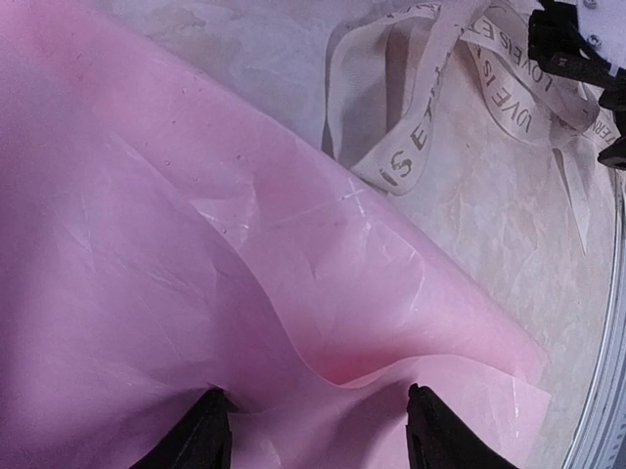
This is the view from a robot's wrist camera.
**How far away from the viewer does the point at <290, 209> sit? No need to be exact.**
0.10 m

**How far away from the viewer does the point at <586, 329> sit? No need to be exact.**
0.18 m

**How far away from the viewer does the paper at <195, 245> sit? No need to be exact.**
0.09 m

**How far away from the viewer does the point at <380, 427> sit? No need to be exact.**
0.10 m

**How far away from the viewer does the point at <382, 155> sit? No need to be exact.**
0.12 m

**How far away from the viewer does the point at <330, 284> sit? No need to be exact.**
0.10 m

